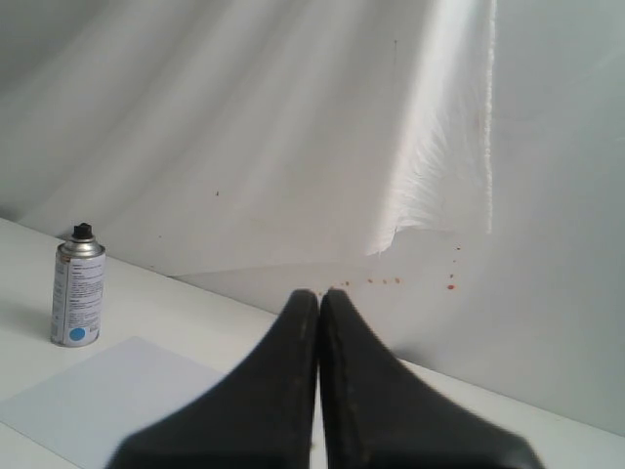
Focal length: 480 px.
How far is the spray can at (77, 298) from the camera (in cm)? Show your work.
True size ≈ 16.6 cm
Edges: (74, 345), (83, 223)
Size in the image = sqrt((83 - 74)^2 + (345 - 223)^2) = 122 px
Depth = focal length * true size / size in the image = 480 * 16.6 / 122 = 65.3 cm
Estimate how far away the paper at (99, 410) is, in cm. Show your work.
True size ≈ 21.1 cm
Edges: (37, 442), (196, 363)
Size in the image = sqrt((196 - 37)^2 + (442 - 363)^2) = 178 px
Depth = focal length * true size / size in the image = 480 * 21.1 / 178 = 56.9 cm
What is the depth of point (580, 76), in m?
0.606
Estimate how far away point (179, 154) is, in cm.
85.5
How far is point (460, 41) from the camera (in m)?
0.649
